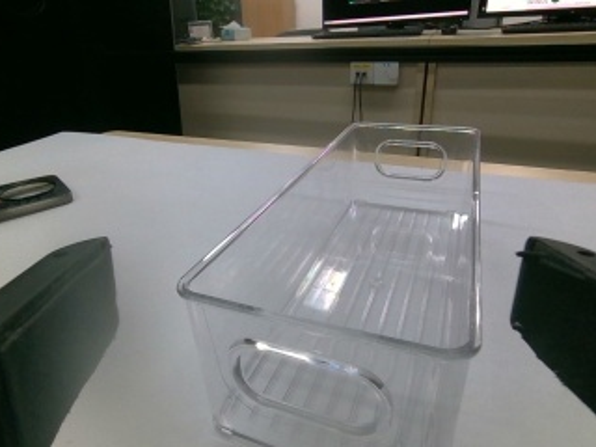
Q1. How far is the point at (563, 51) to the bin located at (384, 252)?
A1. around 94.4 cm

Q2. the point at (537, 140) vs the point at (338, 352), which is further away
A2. the point at (537, 140)

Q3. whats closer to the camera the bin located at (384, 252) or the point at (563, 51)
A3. the bin located at (384, 252)

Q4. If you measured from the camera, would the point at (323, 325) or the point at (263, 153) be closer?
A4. the point at (323, 325)

